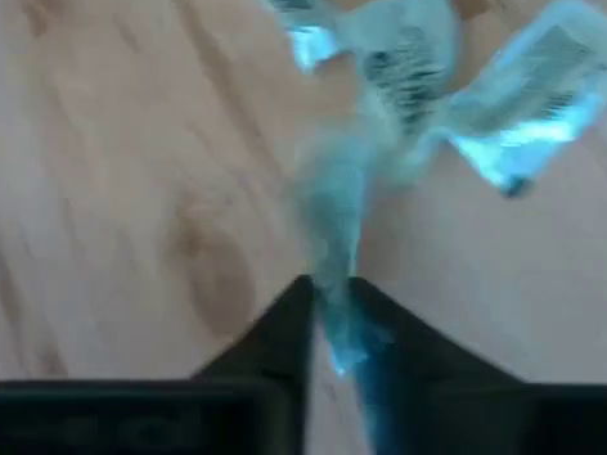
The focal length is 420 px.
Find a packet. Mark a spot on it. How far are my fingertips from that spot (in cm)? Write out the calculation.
Where the fingertips would meet: pixel (336, 300), depth ~ 11.0 cm
Packet: pixel (547, 84), depth ~ 11.7 cm
Ahead = object depth - fingertip depth = 11.7 - 11.0 = 0.7 cm
Right of the fingertips ~ 6.1 cm
Down from the fingertips ~ -6.0 cm
Distance = sqrt(ahead**2 + right**2 + down**2) = sqrt(0.7**2 + 6.1**2 + (-6.0)**2) = 8.6 cm
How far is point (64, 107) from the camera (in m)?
0.129
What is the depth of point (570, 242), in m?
0.111
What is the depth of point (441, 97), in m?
0.118
